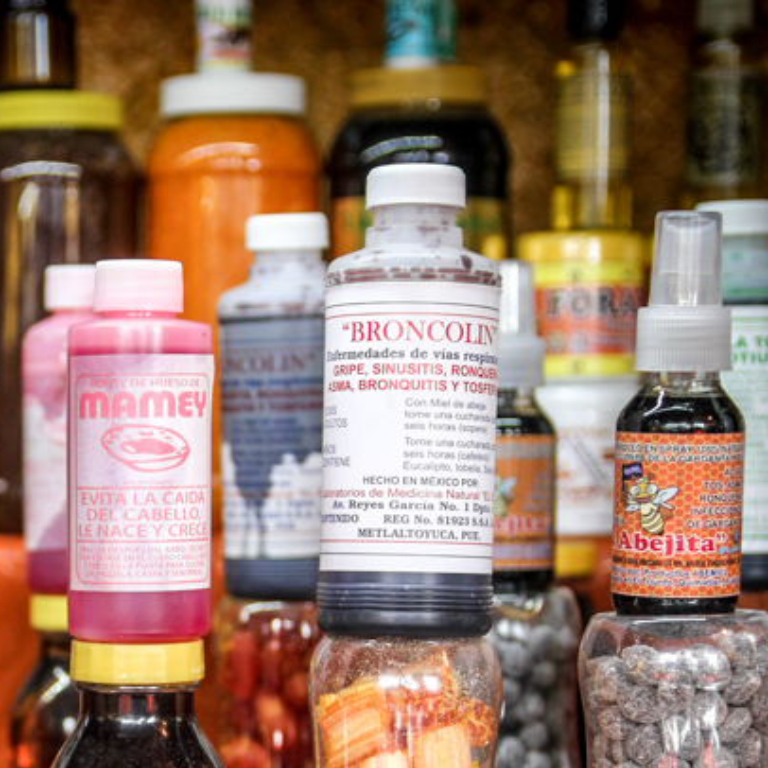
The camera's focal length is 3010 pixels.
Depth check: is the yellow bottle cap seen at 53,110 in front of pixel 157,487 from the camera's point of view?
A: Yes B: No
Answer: B: No
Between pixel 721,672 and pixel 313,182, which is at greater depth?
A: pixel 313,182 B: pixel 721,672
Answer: A: pixel 313,182
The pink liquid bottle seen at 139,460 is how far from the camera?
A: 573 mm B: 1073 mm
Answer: B: 1073 mm
